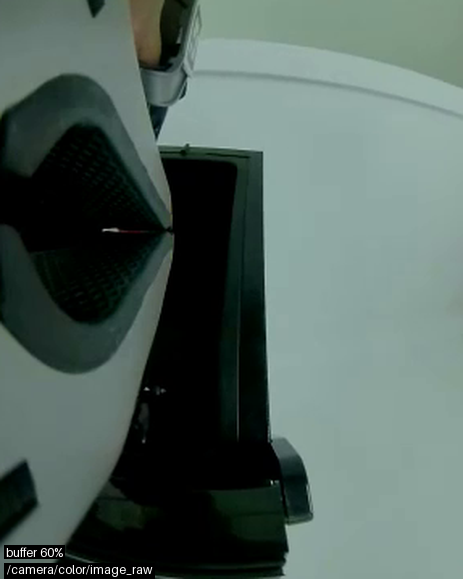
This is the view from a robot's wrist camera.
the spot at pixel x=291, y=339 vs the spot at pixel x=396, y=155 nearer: The spot at pixel x=396, y=155
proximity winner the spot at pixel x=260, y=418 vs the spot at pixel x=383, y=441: The spot at pixel x=260, y=418
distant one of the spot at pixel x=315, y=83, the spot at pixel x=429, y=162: The spot at pixel x=429, y=162
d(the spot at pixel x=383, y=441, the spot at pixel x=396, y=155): 98 cm
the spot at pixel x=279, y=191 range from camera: 72 cm
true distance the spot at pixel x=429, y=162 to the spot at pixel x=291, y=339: 90 cm
